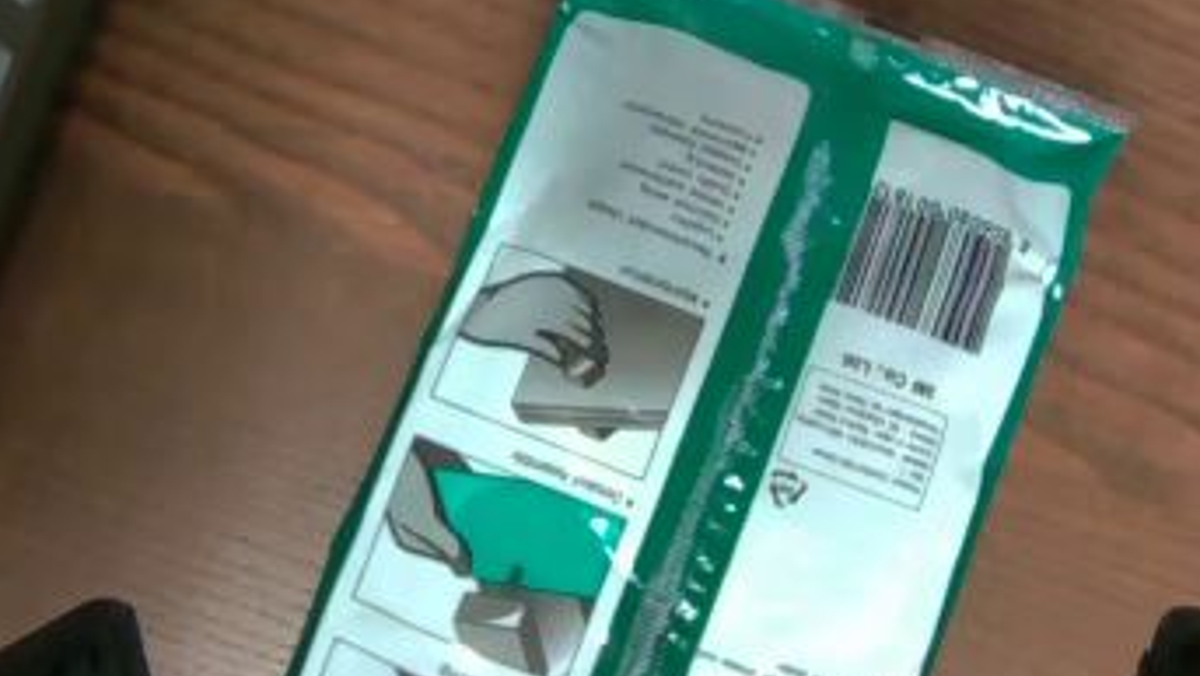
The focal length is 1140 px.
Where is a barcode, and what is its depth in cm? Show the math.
Location: (925, 271)
Edges: (854, 240), (998, 293)
Size in pixels = sqrt((998 - 854)^2 + (293 - 240)^2) = 153 px
Actual size ≈ 3.6 cm
Distance = focal length * actual size / size in pixels = 1140 * 3.6 / 153 = 26.8 cm
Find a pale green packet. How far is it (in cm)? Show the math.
Location: (652, 551)
Edges: (405, 405), (949, 609)
Size in pixels = sqrt((949 - 405)^2 + (609 - 405)^2) = 581 px
Actual size ≈ 13.0 cm
Distance = focal length * actual size / size in pixels = 1140 * 13.0 / 581 = 25.5 cm
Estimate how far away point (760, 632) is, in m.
0.251
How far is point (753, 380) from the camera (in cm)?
25.6
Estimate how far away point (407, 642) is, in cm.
24.7
